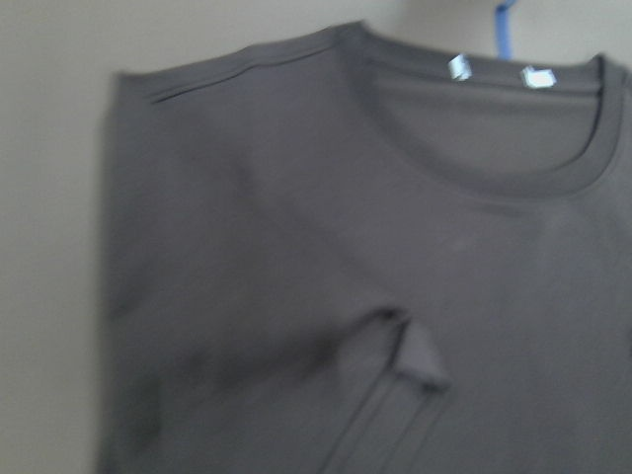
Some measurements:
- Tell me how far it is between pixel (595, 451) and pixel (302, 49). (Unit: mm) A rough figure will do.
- Roughly 260 millimeters.
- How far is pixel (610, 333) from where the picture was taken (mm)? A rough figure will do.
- Roughly 249 millimeters.
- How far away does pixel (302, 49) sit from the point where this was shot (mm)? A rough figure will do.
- Roughly 261 millimeters.
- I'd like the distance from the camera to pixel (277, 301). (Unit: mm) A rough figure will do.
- Roughly 217 millimeters.
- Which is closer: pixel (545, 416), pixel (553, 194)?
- Pixel (545, 416).
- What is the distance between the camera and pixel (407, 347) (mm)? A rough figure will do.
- Roughly 223 millimeters.
